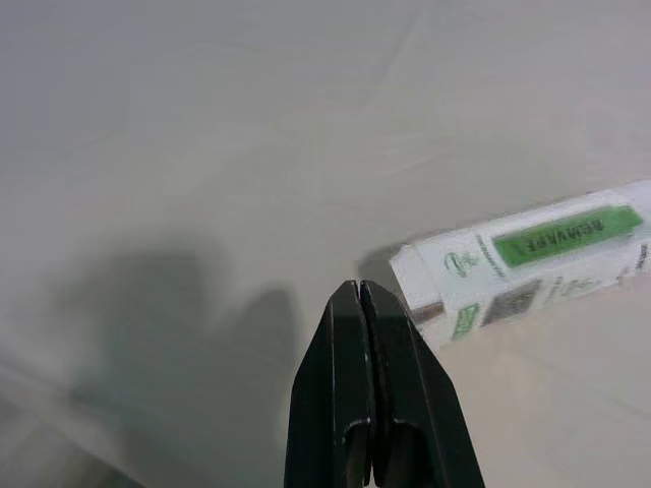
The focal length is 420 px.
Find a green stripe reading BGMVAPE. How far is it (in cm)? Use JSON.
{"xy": [573, 233], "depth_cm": 17.1}
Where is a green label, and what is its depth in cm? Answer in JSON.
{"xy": [466, 315], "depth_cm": 16.0}
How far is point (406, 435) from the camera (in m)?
0.064
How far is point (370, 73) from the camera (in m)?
0.266
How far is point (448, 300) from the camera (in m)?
0.152
